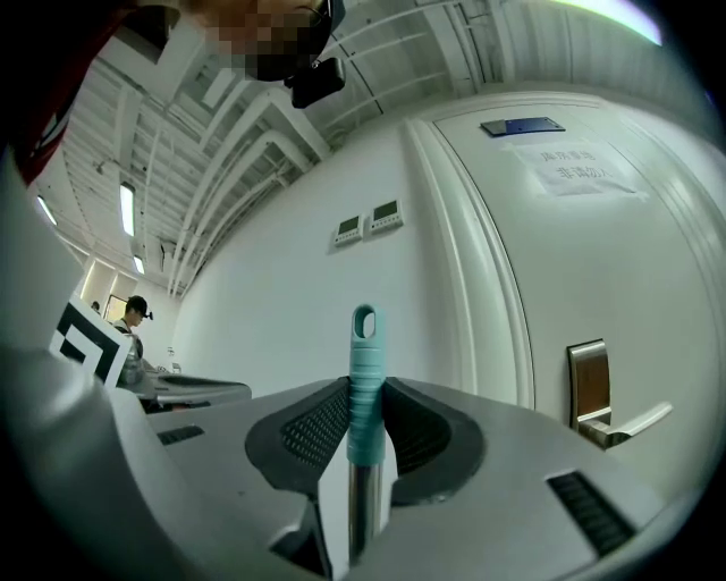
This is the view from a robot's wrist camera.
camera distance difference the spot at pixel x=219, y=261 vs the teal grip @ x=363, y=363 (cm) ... 133.8
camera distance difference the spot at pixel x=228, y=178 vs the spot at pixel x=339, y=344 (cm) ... 62.4
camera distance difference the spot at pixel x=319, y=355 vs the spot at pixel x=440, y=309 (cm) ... 8.7
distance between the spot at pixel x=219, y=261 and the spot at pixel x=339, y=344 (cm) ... 185.7
